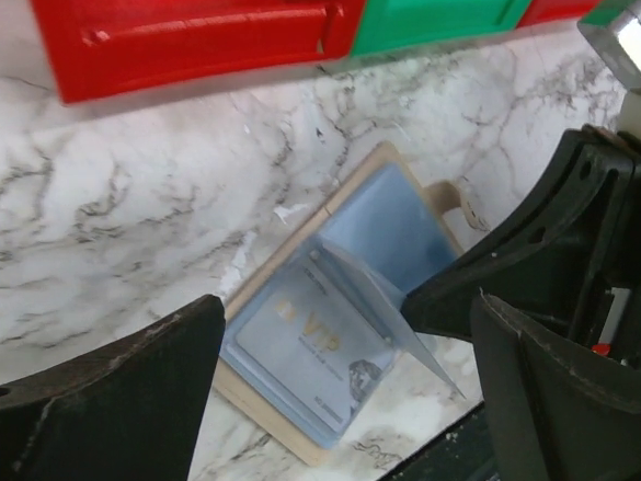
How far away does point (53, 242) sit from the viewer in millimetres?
198

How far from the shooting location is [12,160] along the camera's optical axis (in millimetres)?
190

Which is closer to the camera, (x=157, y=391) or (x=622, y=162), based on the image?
(x=157, y=391)

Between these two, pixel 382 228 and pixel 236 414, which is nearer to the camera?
pixel 236 414

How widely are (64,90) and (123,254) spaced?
0.231ft

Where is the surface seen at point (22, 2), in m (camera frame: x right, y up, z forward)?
(-0.109, 0.088, 0.188)

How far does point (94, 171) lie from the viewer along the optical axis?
0.20m

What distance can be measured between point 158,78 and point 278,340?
0.443ft

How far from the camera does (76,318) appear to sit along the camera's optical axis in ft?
0.67

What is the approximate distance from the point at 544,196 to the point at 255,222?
13.6cm

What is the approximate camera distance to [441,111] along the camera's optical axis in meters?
0.29

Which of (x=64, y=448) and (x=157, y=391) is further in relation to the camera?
(x=157, y=391)

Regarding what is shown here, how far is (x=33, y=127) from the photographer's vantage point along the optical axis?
19.2 cm

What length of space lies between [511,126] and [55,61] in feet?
0.90

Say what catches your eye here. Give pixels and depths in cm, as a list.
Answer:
- pale card marked VIP (310, 335): 25.7 cm

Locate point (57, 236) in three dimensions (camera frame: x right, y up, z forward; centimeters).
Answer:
(-10.3, 0.2, 19.8)

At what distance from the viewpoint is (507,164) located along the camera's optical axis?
324 millimetres

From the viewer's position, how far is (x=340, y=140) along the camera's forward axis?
257 millimetres
